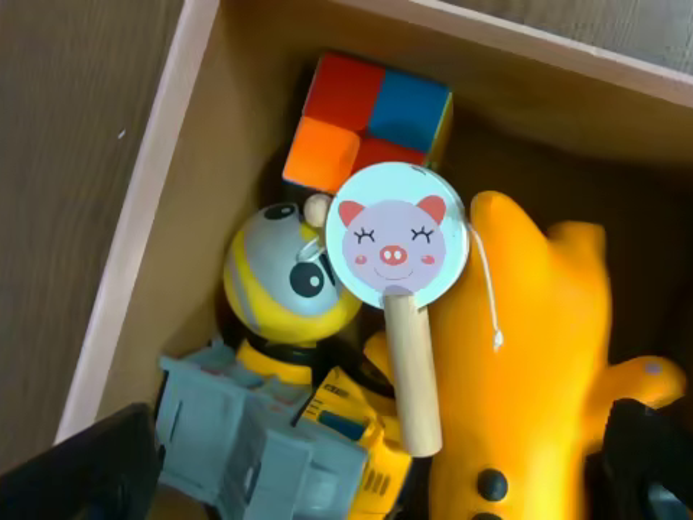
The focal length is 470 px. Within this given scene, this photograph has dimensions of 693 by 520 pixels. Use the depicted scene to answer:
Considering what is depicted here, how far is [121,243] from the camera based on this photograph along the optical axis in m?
0.142

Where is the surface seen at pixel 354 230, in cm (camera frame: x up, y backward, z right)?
(1.0, -16.1, 0.3)

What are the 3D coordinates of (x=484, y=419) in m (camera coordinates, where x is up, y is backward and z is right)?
(-0.054, -0.154, 0.047)

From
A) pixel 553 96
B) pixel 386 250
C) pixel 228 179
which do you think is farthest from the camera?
pixel 228 179

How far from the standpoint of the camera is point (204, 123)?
0.149 metres

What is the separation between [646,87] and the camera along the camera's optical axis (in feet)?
0.345

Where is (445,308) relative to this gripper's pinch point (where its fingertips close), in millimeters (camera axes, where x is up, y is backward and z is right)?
(17, -64, 27)

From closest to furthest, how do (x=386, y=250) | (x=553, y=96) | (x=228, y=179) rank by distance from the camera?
(x=553, y=96) < (x=386, y=250) < (x=228, y=179)

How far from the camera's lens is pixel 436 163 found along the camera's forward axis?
0.186 metres

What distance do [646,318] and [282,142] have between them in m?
0.174

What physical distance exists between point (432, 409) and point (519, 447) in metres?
0.031

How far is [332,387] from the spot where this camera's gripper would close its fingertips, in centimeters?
9.4

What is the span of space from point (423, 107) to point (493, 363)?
0.295 feet

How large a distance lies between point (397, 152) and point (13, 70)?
23.2cm

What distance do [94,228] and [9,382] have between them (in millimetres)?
103

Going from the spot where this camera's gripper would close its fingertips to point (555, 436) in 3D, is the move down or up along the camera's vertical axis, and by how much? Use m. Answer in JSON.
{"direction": "down", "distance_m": 0.024}

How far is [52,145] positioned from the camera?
26.4 centimetres

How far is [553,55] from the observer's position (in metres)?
0.110

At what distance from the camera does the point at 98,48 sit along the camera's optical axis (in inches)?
9.97

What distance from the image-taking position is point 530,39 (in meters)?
0.110

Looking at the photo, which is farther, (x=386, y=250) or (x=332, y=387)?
(x=332, y=387)

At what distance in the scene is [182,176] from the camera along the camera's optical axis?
0.149 meters

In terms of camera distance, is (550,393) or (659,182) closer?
(550,393)

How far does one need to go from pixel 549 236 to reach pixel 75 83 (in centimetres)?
24.9

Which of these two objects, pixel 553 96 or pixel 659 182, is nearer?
pixel 553 96

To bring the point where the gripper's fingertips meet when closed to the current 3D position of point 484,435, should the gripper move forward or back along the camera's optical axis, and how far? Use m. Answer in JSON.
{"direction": "forward", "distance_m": 0.059}

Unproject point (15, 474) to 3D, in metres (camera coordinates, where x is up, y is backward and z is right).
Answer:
(-0.030, -0.069, -0.046)
